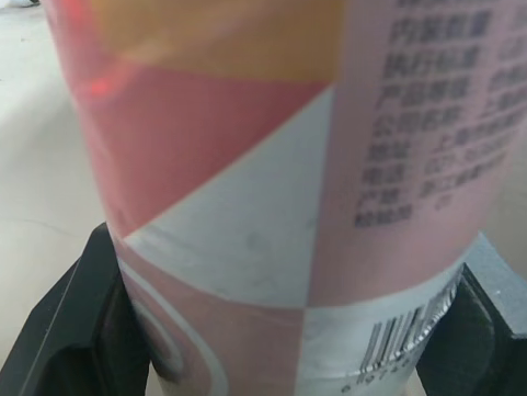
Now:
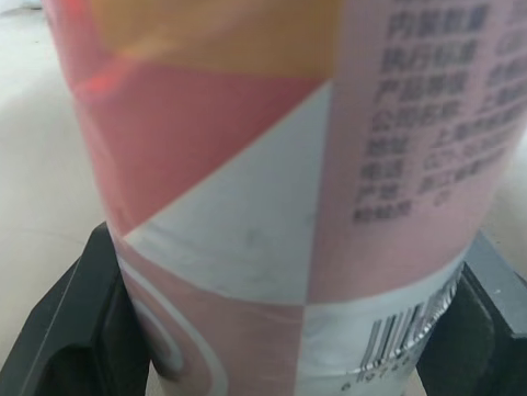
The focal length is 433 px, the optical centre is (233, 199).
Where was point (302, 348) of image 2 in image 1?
moved
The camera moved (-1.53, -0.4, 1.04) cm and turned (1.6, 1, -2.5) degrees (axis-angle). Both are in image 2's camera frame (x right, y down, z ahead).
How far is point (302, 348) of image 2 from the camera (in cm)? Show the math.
Match in image 1: it moved, so can't triangulate
Depth by eye ≈ 5.3 cm
